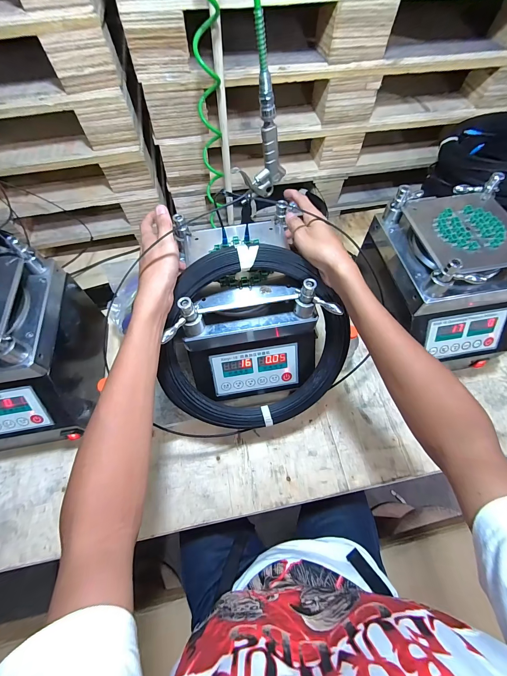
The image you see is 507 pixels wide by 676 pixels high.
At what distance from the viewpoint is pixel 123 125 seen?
26.85 inches

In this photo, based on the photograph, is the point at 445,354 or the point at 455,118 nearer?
the point at 445,354

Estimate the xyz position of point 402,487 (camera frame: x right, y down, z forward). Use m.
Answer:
(0.632, 0.635, 1.178)

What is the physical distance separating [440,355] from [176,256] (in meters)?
0.508

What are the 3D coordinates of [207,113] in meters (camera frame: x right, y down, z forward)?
(-0.117, -0.567, 0.702)

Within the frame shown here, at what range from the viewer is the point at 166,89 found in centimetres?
62.7

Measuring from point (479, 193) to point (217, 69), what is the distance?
57.2cm

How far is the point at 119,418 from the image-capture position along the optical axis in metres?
0.300

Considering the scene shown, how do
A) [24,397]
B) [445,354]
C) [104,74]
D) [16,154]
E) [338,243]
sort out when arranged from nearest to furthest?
[338,243] → [24,397] → [445,354] → [104,74] → [16,154]

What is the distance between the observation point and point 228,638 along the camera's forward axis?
9.68 inches

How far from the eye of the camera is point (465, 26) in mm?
748

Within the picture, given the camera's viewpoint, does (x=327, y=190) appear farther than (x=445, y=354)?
Yes

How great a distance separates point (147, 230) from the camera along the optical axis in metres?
0.409

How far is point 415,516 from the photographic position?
892 mm

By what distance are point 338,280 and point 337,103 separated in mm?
643

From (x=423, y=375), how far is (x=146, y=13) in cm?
80.5

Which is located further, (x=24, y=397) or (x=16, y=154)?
(x=16, y=154)

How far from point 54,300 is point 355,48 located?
2.748 ft

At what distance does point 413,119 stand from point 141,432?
1.024 m

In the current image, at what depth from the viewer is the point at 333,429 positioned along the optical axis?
0.585 m

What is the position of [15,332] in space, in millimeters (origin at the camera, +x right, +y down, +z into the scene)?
(-374, -8, 436)

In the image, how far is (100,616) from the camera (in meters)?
0.213

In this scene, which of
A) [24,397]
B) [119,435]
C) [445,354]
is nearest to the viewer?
[119,435]
